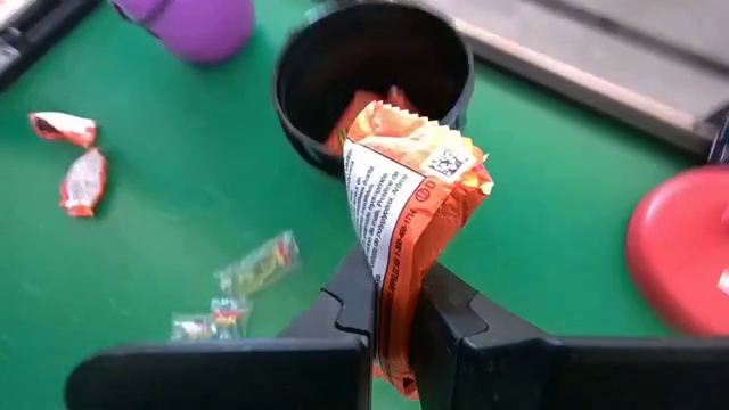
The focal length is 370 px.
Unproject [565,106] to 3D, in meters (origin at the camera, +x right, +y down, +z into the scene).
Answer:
(0.203, -0.096, 0.371)

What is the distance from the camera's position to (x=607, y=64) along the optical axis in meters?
0.384

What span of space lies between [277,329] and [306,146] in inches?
6.60

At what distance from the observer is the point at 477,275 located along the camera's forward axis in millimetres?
322

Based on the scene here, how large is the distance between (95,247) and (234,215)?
14.7cm

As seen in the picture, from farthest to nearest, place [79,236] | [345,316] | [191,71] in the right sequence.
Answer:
1. [191,71]
2. [79,236]
3. [345,316]

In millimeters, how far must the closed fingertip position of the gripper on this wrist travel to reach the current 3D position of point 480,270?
236

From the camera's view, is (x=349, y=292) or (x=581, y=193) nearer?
(x=349, y=292)

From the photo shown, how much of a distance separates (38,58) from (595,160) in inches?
26.54

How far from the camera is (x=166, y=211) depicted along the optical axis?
1.243 feet

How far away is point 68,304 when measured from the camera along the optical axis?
355 millimetres

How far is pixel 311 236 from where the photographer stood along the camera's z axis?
352mm

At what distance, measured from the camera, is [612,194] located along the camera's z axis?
1.094ft

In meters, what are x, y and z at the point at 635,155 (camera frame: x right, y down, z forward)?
(0.254, -0.043, 0.344)

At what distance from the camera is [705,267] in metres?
0.279

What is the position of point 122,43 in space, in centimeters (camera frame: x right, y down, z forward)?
(-31.2, -20.4, 47.5)

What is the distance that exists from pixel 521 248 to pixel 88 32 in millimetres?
596

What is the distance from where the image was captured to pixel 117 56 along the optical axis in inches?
18.44

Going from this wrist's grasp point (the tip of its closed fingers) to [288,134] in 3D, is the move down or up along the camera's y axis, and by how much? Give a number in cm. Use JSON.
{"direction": "up", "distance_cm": 6.7}

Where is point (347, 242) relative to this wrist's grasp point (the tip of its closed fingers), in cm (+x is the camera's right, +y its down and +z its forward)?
(-2.5, 1.9, 23.6)

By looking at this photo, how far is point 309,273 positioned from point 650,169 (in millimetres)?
328

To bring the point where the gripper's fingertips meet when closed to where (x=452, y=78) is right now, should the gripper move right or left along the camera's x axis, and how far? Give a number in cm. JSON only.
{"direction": "right", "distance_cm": 6.2}

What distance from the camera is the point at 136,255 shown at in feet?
1.196

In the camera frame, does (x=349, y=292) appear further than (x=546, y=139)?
No

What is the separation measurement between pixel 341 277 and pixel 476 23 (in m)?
0.430

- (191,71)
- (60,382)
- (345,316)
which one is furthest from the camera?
(191,71)

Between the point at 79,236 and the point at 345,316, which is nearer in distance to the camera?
the point at 345,316
